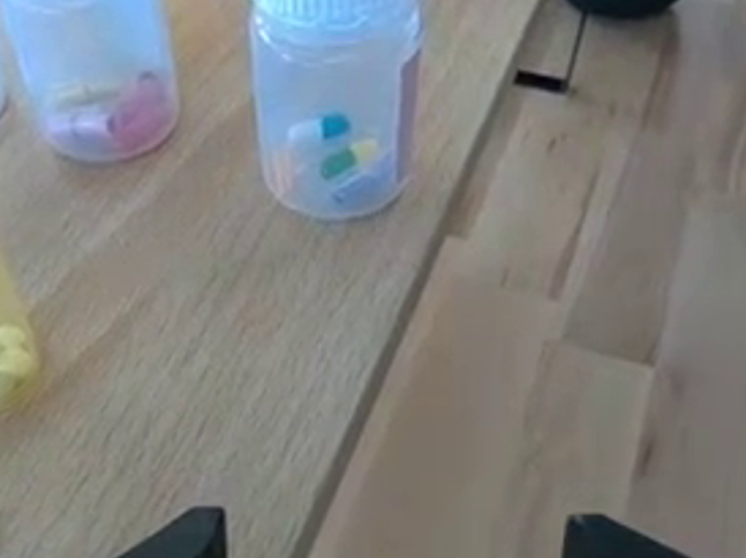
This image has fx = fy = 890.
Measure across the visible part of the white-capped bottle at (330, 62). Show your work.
Real size ≈ 3.2 cm
Endpoints: (254, 62), (417, 62)
Size in the image = 417 - 254 = 163 px
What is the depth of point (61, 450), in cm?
15.8
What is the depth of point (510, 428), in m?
0.336
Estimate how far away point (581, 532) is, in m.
0.102
